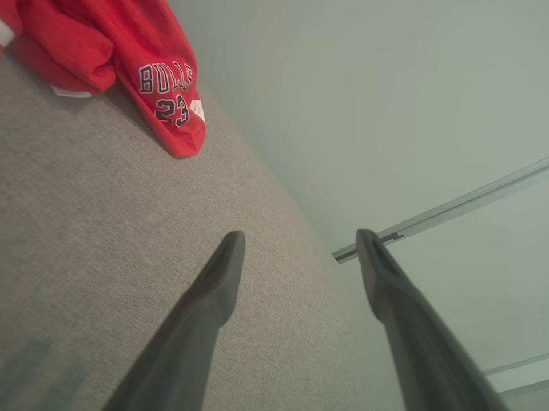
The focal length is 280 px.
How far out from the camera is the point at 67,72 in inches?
7.30

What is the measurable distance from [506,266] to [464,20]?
798mm

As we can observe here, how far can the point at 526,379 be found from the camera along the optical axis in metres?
1.17

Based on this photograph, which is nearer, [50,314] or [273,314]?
[50,314]

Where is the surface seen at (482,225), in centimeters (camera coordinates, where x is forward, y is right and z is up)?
(82.1, 65.8, -6.3)

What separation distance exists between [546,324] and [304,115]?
1.29m

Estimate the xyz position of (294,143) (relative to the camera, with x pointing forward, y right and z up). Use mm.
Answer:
(774, 54, 168)

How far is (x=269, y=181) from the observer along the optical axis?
1.516 ft

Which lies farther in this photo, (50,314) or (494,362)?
(494,362)

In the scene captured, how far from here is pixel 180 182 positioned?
0.26 metres

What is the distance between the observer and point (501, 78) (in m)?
0.62

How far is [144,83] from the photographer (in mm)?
225

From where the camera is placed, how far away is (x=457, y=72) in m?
0.63

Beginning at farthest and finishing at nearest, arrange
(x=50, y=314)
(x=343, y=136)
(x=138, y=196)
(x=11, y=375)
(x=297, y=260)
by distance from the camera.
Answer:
1. (x=343, y=136)
2. (x=297, y=260)
3. (x=138, y=196)
4. (x=50, y=314)
5. (x=11, y=375)

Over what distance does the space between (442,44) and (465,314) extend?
3.228 feet

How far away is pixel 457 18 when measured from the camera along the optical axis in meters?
0.58

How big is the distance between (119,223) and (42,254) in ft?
0.15

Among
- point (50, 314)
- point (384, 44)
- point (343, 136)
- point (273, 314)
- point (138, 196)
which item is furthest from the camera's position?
point (343, 136)

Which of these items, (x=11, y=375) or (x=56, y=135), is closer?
(x=11, y=375)

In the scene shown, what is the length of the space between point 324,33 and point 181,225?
0.59 m

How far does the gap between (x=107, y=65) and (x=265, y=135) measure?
582 millimetres

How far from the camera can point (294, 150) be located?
2.572 feet

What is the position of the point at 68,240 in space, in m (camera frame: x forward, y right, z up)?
(0.167, -0.115, -0.020)
